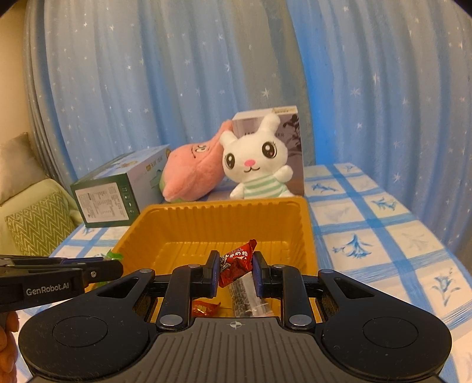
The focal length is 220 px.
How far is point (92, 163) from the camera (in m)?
1.011
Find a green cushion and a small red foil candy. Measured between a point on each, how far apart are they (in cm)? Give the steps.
Green cushion: pixel (50, 232), depth ≈ 84.5 cm
Small red foil candy: pixel (235, 264), depth ≈ 13.6 cm
Gap across the image ≈ 97.4 cm
Depth gap = 84.5 − 13.6 = 70.9 cm
Straight-line distance = √(gap across the image² + depth gap²) = √(97.4² + 70.9²) = 120.5 cm
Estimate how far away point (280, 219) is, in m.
0.324
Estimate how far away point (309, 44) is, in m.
0.495
